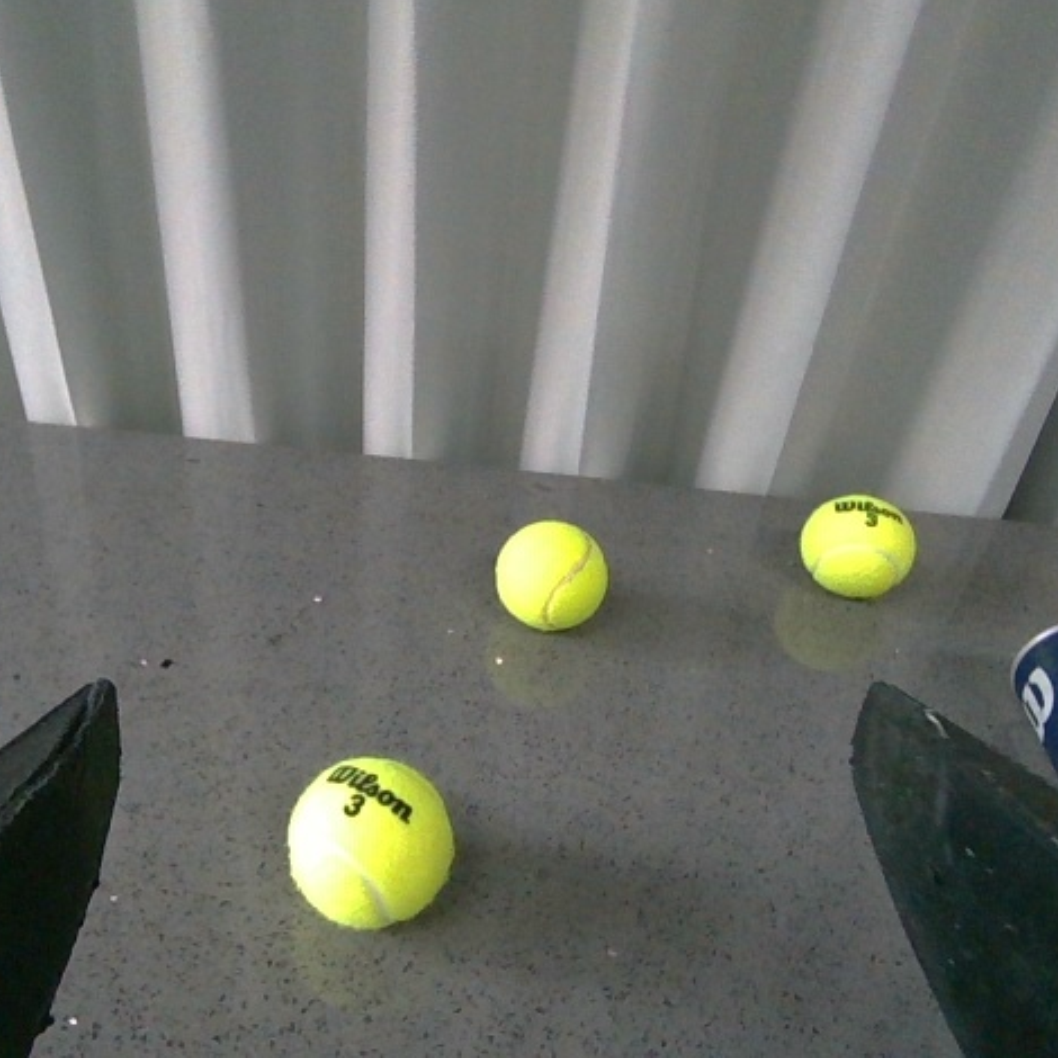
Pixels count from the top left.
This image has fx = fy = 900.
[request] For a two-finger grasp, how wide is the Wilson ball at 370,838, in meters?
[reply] About 0.068 m.
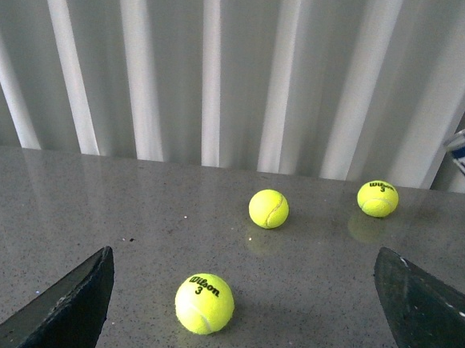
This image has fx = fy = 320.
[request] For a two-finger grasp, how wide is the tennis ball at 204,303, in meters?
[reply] About 0.067 m.
